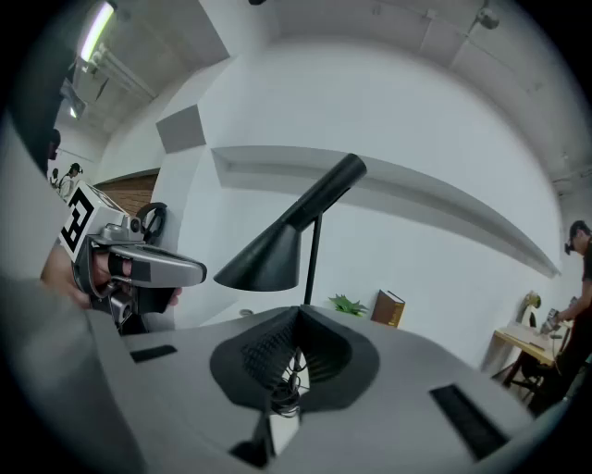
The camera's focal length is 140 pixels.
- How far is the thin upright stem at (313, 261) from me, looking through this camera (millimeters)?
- It's roughly 214 mm from the lens.
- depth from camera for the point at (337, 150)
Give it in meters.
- 0.469 m, roughly.
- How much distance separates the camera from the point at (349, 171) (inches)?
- Depth: 7.6 in.
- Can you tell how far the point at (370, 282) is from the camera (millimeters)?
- Close to 563 mm.
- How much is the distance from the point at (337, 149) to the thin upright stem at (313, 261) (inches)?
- Straight line: 18.3 in.
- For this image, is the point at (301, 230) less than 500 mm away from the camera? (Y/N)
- Y
